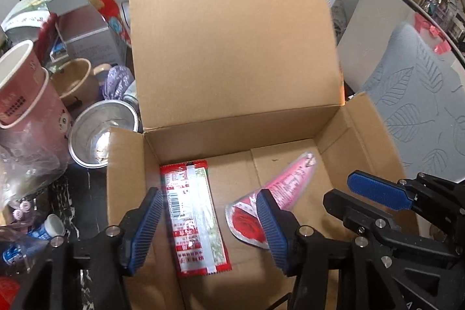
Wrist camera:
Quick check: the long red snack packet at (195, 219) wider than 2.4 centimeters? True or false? true
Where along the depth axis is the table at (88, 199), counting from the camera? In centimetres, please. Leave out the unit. 22.8
